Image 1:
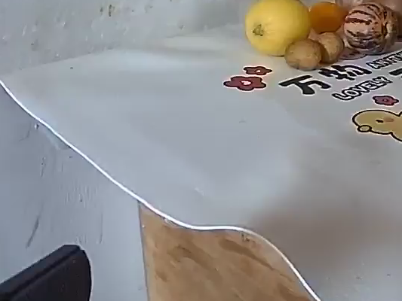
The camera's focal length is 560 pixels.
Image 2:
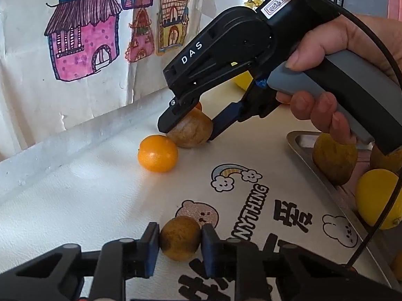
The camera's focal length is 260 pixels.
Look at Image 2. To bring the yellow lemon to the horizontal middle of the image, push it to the left.
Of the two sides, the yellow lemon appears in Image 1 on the right.
